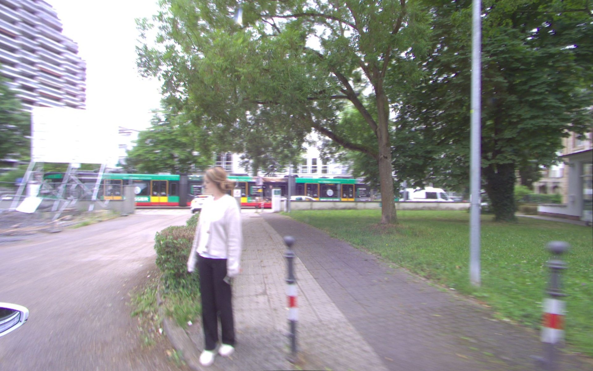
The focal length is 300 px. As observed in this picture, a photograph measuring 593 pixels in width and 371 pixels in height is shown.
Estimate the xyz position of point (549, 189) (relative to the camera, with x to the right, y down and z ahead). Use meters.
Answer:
(49.20, -0.24, 59.00)

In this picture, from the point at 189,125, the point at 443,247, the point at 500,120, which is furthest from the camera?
the point at 500,120

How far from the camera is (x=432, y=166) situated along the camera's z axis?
14.0 m

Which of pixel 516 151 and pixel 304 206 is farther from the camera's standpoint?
pixel 304 206

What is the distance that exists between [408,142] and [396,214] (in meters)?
4.56

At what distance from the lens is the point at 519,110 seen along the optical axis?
1199 centimetres

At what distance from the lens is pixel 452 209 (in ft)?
88.1

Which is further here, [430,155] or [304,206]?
[304,206]

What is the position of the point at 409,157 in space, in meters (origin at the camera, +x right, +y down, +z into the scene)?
(5.74, -1.66, 15.50)

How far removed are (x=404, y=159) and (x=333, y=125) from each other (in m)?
3.64

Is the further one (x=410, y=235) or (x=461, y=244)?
(x=410, y=235)

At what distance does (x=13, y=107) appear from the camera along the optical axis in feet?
75.3

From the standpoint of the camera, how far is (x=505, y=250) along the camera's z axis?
6819 mm

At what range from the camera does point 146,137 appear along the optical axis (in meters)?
37.3

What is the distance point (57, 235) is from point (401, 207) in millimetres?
22910

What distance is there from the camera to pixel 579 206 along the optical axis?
684 inches

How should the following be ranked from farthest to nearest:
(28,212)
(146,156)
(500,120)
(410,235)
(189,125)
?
(146,156) > (28,212) > (500,120) > (189,125) > (410,235)

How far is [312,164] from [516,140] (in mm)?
43571

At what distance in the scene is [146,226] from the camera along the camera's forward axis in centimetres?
1407

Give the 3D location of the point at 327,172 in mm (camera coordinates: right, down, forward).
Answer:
(5960, -3450, 58644)

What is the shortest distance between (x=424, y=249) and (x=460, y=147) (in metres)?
8.13

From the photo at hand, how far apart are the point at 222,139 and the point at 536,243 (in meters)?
10.1

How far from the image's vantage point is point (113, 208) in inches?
834
